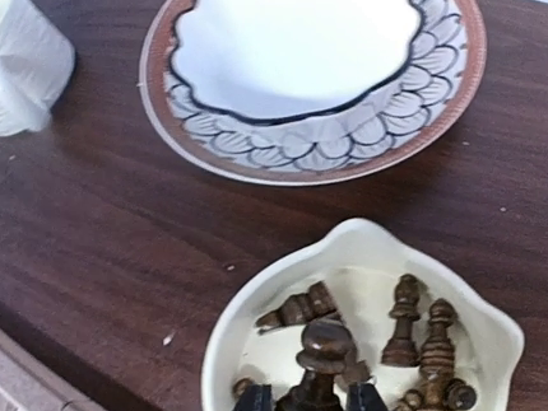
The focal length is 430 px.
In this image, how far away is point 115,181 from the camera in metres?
0.270

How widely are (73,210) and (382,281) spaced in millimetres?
201

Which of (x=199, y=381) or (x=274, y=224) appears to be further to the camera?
(x=274, y=224)

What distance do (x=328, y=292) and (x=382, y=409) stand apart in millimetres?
114

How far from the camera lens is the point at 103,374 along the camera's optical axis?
0.224 meters

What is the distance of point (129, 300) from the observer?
237mm

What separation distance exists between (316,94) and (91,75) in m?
0.188

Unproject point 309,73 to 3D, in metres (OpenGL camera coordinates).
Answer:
(0.021, 0.079, -0.251)

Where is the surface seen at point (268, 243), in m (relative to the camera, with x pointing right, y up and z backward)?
(-0.003, -0.021, -0.233)

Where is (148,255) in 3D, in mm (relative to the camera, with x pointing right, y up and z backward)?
(-73, -29, -245)

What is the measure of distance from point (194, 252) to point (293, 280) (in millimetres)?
68

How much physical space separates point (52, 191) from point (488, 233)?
0.279 m

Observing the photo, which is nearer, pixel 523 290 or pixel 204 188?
pixel 523 290

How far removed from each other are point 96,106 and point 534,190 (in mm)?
299

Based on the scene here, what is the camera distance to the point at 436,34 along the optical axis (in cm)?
23.6

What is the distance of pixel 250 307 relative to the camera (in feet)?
0.636

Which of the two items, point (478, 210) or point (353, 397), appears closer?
point (353, 397)

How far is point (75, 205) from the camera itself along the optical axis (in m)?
0.270

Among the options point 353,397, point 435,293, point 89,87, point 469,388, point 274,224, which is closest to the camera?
point 353,397

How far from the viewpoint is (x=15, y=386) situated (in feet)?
0.672

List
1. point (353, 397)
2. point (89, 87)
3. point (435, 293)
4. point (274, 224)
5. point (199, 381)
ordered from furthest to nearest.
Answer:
point (89, 87)
point (274, 224)
point (199, 381)
point (435, 293)
point (353, 397)

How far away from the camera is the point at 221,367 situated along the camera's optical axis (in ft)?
0.602

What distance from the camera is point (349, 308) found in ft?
0.645
